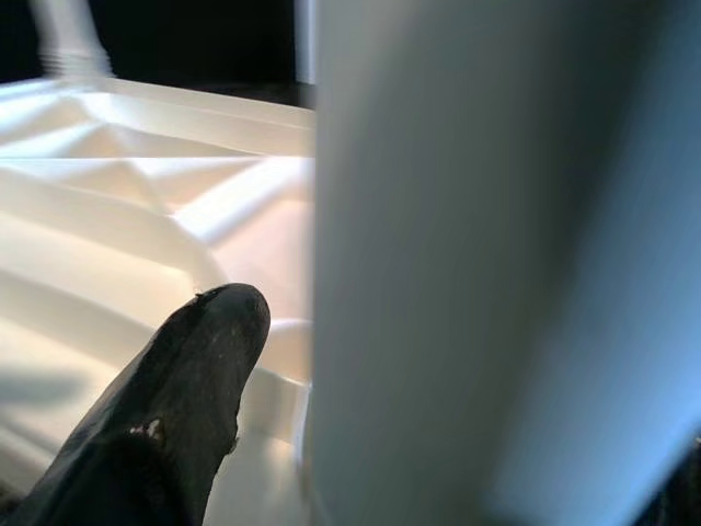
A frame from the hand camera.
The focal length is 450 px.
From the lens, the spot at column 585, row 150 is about 7 centimeters away.
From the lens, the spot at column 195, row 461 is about 6 centimeters away.
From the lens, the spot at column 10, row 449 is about 13 centimeters away.
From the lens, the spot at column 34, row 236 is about 23 centimeters away.
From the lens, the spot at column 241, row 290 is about 9 centimeters away.
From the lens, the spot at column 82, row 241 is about 23 centimeters away.
